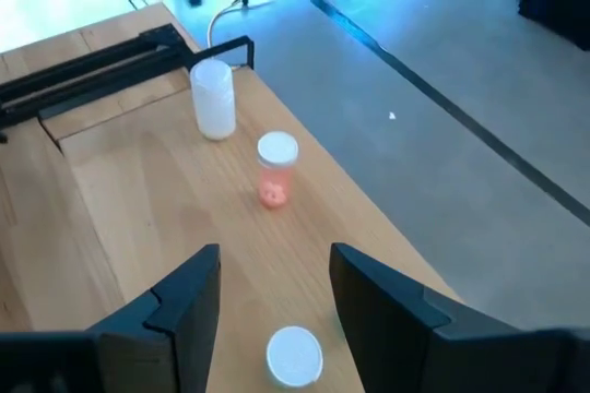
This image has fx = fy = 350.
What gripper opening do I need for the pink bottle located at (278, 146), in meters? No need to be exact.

approximately 0.02 meters

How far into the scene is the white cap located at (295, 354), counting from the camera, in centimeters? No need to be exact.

approximately 16 centimeters

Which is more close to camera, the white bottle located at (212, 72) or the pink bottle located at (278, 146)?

the pink bottle

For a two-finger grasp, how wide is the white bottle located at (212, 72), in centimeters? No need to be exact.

approximately 3 centimeters

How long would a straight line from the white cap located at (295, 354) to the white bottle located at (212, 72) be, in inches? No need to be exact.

approximately 8 inches

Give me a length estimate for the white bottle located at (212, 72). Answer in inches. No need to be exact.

approximately 3 inches

